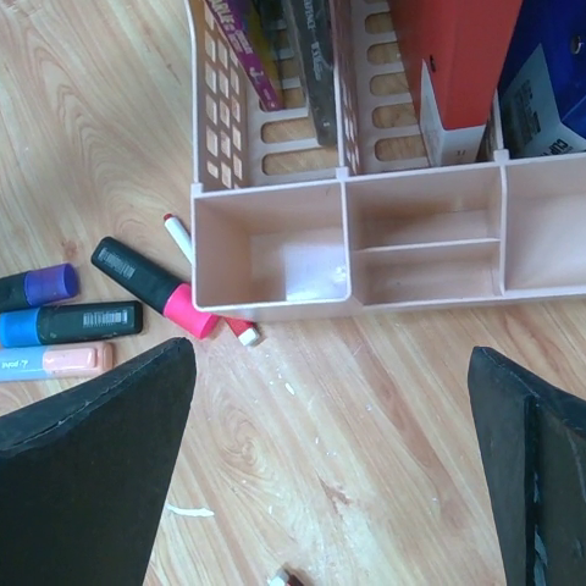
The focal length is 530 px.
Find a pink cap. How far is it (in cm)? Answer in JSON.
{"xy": [184, 320], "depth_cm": 35.1}
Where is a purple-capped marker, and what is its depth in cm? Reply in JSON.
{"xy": [37, 287], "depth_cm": 37.3}
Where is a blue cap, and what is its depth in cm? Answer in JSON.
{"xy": [18, 322], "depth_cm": 37.2}
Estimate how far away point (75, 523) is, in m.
0.086
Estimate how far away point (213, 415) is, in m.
0.356
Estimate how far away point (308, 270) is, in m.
0.352
